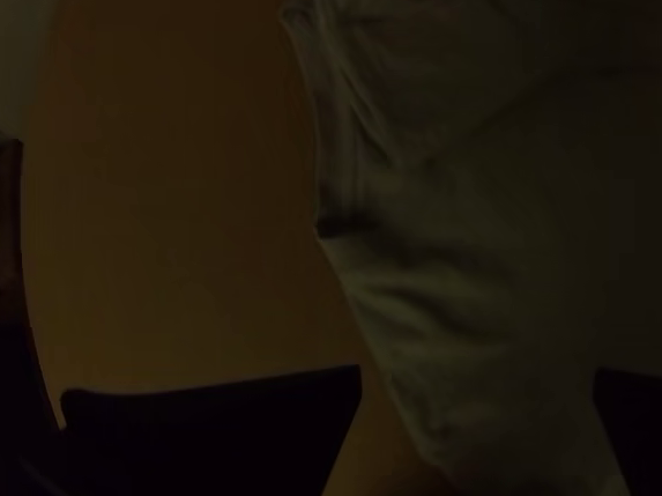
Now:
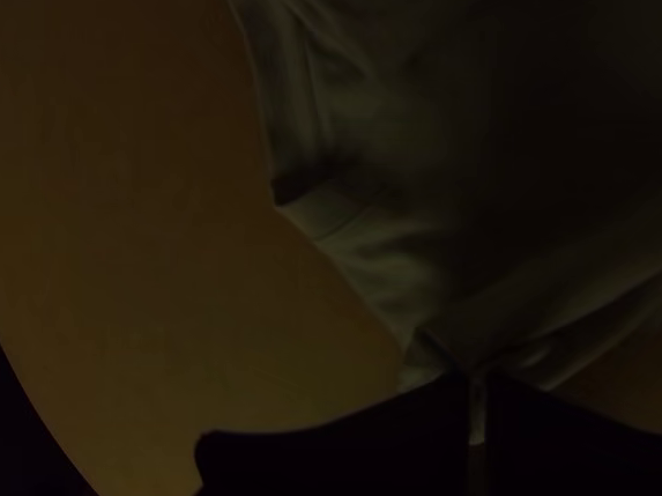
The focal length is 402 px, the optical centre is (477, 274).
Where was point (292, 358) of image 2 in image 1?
[298, 370]
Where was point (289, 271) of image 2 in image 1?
[313, 298]
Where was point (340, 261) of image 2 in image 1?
[354, 297]
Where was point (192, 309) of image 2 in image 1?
[225, 312]
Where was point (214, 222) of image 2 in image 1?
[262, 249]
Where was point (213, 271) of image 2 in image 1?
[252, 285]
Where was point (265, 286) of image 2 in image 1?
[291, 306]
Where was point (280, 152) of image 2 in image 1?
[325, 209]
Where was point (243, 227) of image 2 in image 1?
[284, 257]
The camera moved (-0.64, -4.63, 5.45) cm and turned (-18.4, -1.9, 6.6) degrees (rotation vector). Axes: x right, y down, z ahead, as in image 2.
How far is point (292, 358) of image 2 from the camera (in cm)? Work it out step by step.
Same point in image 1: (298, 370)
Lens distortion: too large to triangulate
Depth by eye ≈ 18.4 cm
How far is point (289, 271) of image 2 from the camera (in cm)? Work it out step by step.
Same point in image 1: (313, 298)
Lens distortion: too large to triangulate
Depth by eye ≈ 17.3 cm
